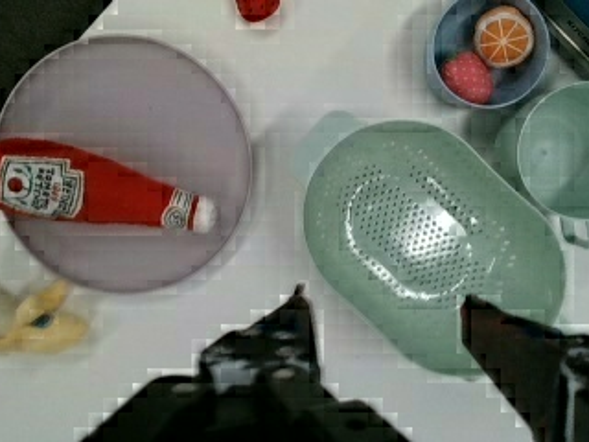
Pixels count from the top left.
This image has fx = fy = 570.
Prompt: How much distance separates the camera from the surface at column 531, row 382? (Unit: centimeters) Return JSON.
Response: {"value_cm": 14.1}

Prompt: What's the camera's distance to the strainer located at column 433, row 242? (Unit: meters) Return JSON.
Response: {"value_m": 0.559}

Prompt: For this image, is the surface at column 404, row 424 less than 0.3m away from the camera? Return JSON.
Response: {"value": false}

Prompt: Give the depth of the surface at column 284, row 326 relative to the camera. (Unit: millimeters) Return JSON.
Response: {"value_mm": 135}

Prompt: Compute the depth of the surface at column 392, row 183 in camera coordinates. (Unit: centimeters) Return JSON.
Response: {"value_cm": 55.4}

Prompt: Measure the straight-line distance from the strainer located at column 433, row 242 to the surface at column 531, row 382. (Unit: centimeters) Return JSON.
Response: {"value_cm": 42.5}

